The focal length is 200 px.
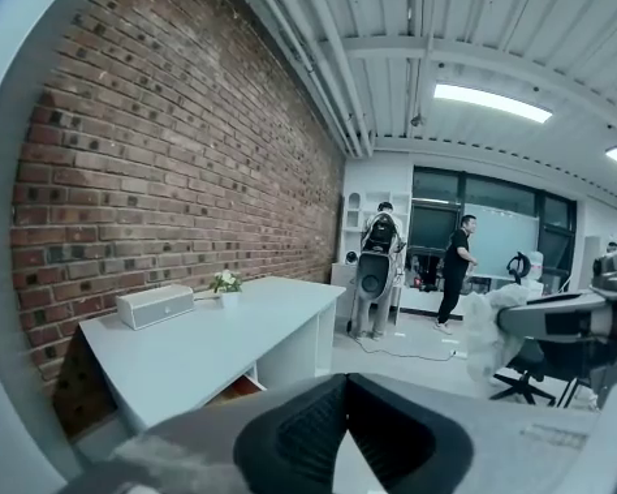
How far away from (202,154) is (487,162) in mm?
3704

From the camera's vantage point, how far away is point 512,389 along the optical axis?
0.706 meters

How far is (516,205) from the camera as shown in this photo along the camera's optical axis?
233.8cm

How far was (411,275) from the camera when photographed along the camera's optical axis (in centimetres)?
295.3

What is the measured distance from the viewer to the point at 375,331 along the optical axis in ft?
6.185

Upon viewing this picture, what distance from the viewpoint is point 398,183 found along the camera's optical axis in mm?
2901

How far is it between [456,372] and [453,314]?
63.32 inches

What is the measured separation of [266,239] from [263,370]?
89.9cm

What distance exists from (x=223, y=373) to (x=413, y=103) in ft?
9.770

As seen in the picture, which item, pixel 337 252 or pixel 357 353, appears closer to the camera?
pixel 357 353

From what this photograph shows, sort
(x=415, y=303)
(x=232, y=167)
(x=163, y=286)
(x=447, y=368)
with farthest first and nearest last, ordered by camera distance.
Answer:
1. (x=415, y=303)
2. (x=447, y=368)
3. (x=232, y=167)
4. (x=163, y=286)

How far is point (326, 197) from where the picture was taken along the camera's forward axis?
8.414 feet

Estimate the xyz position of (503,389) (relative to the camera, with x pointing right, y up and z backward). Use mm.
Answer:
(1511, -1091, -825)

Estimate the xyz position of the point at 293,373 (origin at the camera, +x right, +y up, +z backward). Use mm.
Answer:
(-106, -709, -981)

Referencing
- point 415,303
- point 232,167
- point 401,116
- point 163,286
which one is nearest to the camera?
point 163,286

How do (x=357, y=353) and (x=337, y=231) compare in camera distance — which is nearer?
(x=357, y=353)

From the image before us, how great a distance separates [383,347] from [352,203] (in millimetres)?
2107

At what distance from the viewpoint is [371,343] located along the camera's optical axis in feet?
5.842

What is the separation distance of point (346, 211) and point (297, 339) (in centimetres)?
233.0

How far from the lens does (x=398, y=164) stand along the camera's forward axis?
2920 millimetres

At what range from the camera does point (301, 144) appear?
1805 mm

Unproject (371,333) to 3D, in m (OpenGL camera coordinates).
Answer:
(0.677, -0.939, -1.929)

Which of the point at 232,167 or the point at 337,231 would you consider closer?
the point at 232,167
